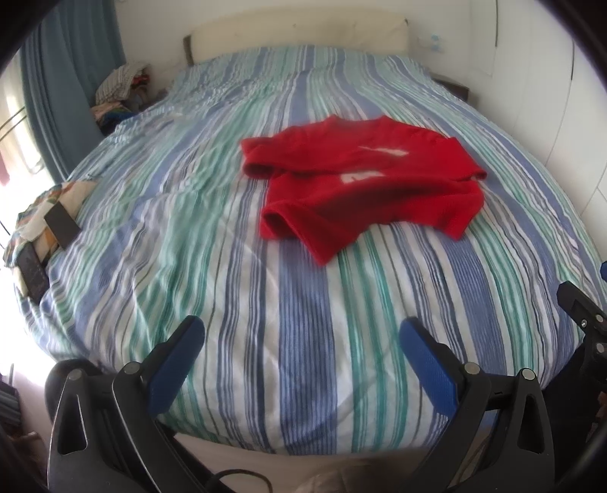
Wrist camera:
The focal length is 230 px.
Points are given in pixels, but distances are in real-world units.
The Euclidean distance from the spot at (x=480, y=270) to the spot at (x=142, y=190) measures 24 inches.
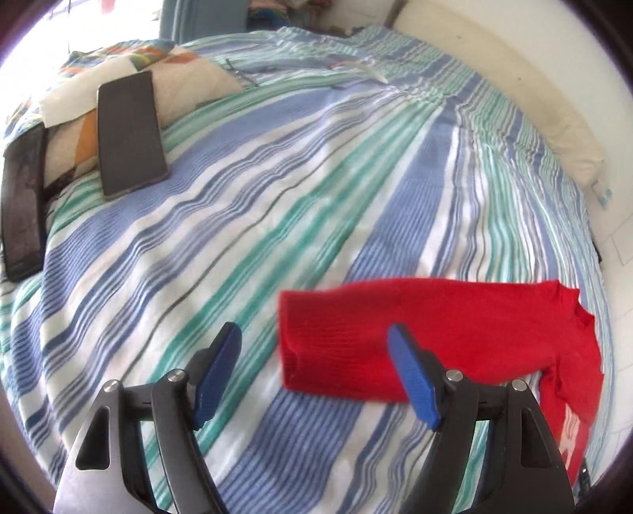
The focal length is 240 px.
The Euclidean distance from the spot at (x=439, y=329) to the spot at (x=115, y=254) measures 9 inches.
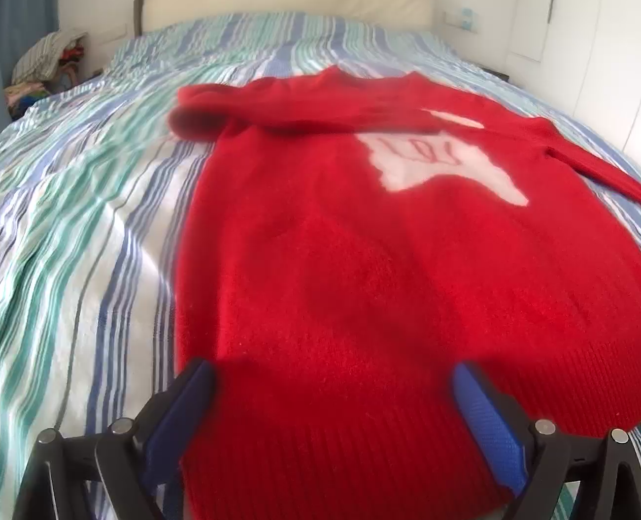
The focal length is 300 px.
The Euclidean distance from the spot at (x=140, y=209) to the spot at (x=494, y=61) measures 91 inches.
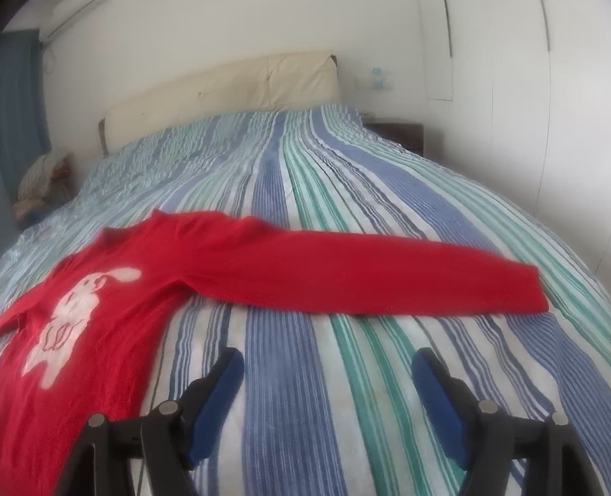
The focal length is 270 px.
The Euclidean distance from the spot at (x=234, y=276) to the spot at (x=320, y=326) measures 4 inches.
